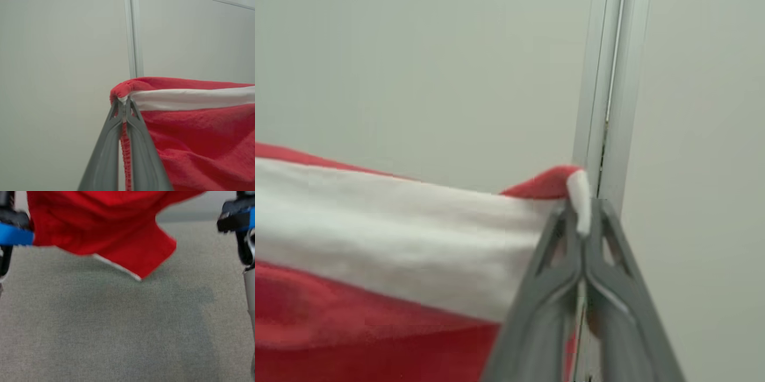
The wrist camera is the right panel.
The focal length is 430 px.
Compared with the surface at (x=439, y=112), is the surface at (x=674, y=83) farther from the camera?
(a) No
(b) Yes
(a)
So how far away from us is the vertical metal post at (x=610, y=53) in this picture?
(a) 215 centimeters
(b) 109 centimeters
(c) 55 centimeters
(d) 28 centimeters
(c)
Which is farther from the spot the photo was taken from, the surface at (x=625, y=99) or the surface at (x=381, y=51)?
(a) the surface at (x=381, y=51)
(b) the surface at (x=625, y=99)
(a)
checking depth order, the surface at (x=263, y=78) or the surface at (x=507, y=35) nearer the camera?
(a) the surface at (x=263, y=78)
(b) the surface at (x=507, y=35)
(b)
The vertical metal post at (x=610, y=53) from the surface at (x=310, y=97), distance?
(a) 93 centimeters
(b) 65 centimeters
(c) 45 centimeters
(c)
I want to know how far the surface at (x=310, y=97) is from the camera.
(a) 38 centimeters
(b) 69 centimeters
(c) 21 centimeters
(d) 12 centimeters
(b)
